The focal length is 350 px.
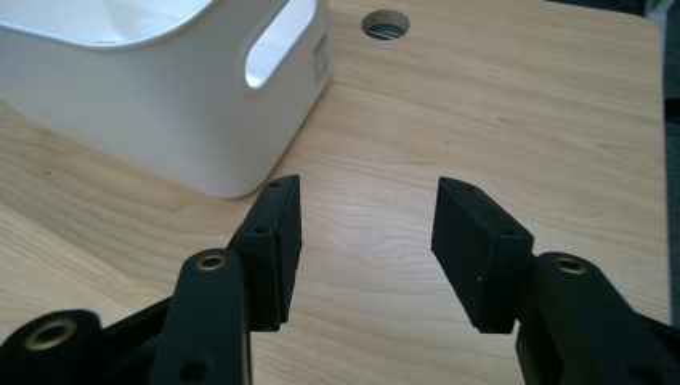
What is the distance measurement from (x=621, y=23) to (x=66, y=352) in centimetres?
46.3

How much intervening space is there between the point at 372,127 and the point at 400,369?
0.182m

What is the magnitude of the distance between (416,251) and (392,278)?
2.6 cm

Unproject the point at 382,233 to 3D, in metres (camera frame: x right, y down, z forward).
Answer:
(0.030, 0.029, 0.247)

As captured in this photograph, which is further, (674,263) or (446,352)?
(674,263)

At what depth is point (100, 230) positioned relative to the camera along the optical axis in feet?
0.865

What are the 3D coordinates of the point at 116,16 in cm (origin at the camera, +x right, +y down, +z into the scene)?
(-22.5, -17.7, 34.9)

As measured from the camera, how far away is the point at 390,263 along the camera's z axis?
0.775 ft

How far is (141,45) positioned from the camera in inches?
5.34

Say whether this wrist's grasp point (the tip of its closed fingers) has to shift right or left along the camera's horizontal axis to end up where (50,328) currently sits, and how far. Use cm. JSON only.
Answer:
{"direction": "left", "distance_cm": 5.5}

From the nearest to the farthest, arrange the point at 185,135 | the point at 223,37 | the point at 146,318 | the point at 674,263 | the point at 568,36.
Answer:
the point at 146,318, the point at 223,37, the point at 185,135, the point at 674,263, the point at 568,36

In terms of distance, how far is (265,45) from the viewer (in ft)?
1.092

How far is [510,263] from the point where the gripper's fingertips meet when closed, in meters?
0.049

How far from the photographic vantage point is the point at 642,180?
254 millimetres

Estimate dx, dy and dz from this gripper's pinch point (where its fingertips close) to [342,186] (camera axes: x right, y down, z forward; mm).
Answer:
(-7, -11, 155)

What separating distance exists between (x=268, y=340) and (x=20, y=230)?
0.219m

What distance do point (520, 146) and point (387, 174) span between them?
10.9 cm

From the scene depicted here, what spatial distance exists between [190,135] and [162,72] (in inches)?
1.78

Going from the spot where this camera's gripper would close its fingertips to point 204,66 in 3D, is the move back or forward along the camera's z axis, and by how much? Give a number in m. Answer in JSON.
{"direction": "forward", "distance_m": 0.048}

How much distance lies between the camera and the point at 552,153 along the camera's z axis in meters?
0.270

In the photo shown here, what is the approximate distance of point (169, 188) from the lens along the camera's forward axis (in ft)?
0.910

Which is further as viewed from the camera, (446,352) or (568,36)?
(568,36)

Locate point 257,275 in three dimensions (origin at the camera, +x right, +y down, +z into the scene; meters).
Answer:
(-0.018, 0.018, 0.076)

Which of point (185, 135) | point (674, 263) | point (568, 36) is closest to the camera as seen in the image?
point (185, 135)

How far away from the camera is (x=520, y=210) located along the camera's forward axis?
24.9 centimetres

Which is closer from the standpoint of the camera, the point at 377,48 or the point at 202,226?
the point at 202,226

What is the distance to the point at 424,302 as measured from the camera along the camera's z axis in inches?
8.77
